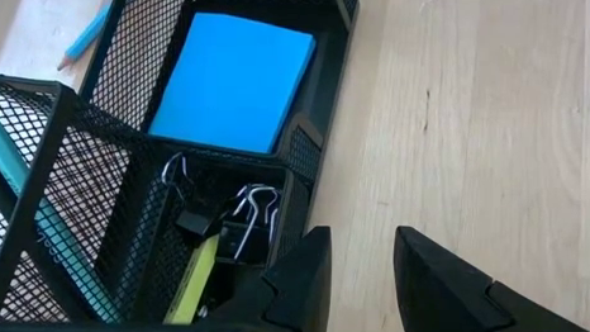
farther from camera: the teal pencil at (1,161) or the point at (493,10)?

The point at (493,10), I'd say.

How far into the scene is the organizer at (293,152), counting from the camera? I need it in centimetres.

Its depth is about 17.2 centimetres.

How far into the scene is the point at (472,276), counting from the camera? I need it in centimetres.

I'd say 7.5 centimetres.

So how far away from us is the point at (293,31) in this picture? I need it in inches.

About 8.7 inches from the camera.

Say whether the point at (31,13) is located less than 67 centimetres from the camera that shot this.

Yes.

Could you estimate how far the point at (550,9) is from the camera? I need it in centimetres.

Depth: 19.1 centimetres.

